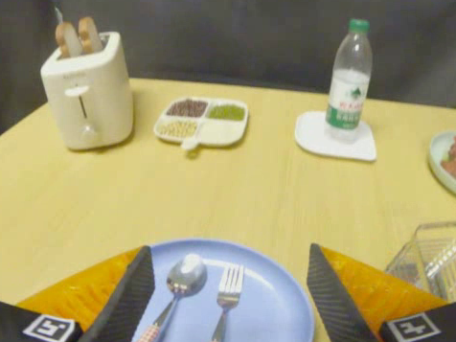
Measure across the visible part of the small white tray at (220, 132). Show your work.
True span: about 16.0 cm
Edges: (159, 117), (246, 124)
Span in pixels = sqrt((246 - 159)^2 + (124 - 117)^2) = 87 px
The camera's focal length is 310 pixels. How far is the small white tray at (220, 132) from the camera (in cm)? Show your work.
Distance from the camera = focal length * true span / span in pixels = 310 * 16.0 / 87 = 57.0 cm
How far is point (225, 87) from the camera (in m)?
0.70
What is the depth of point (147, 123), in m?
0.58
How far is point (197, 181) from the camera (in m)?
0.45
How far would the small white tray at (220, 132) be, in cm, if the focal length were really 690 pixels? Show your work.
Distance from the camera = focal length * true span / span in pixels = 690 * 16.0 / 87 = 126.9 cm
